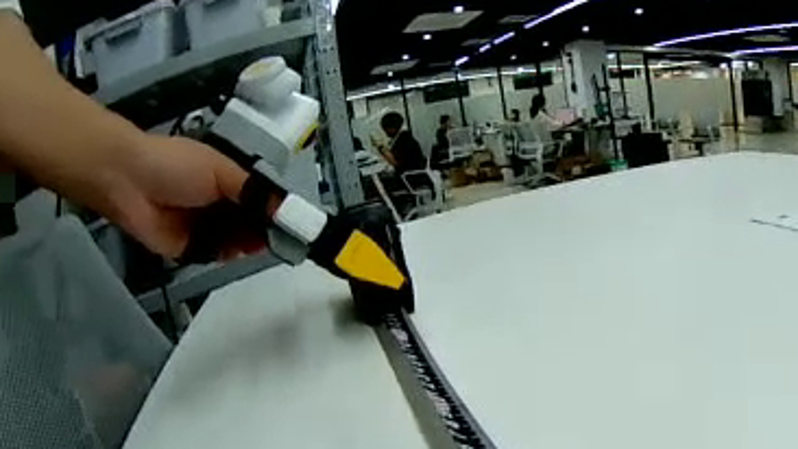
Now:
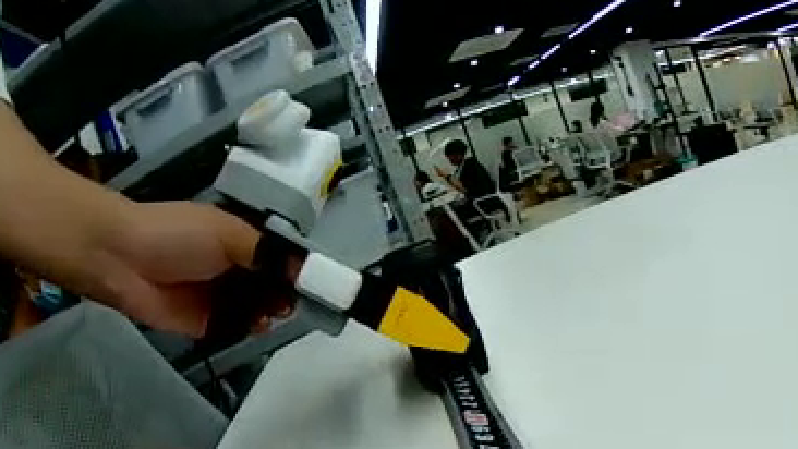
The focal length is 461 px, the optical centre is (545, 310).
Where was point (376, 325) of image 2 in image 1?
[331, 261]
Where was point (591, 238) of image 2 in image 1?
[512, 222]
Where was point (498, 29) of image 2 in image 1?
[457, 8]
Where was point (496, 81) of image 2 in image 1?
[444, 59]
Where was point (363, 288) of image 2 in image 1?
[324, 230]
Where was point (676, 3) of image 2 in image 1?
[638, 11]
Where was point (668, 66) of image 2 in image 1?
[616, 69]
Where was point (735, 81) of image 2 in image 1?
[680, 95]
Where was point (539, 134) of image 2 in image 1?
[477, 116]
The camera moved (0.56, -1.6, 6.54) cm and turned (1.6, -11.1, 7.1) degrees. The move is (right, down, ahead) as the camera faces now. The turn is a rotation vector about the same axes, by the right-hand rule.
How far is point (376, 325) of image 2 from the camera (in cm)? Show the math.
Match in image 1: (331, 261)
Lens distortion: too large to triangulate
Depth ~ 23.7 cm
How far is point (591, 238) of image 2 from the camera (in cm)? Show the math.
Match in image 1: (512, 222)
Lens distortion: small
Without the rotation = (512, 222) rotated by (-1.6, 11.1, -7.1) degrees = (592, 234)
Shift in y = 234 - 238 = -4 px, too small to triangulate
Depth ~ 51.4 cm
